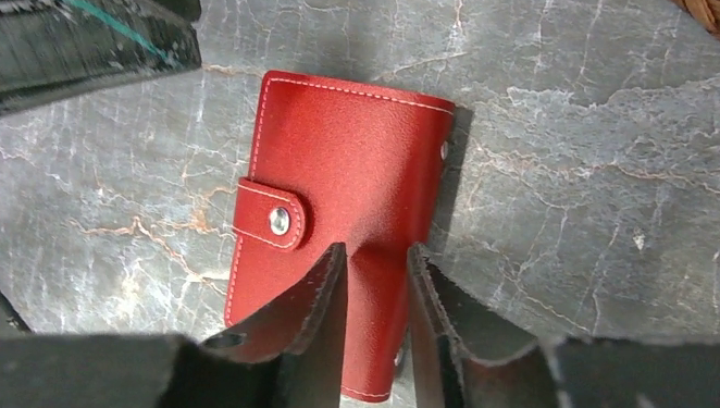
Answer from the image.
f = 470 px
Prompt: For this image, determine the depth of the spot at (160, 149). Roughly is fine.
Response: 24 cm

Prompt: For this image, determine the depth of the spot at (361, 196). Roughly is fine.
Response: 15 cm

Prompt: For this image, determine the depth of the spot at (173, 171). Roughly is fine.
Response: 23 cm

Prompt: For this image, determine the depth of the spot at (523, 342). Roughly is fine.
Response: 8 cm

